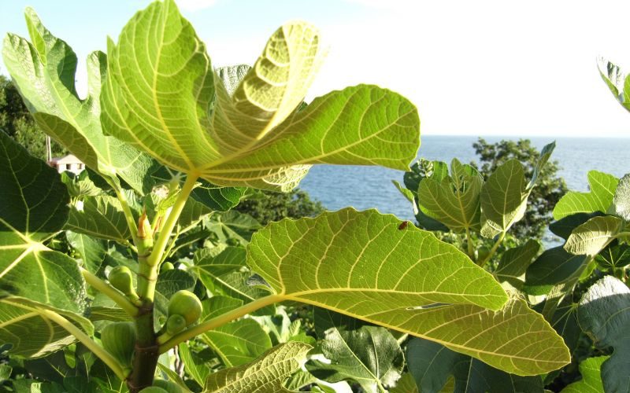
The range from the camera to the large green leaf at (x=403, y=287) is 0.547 metres.
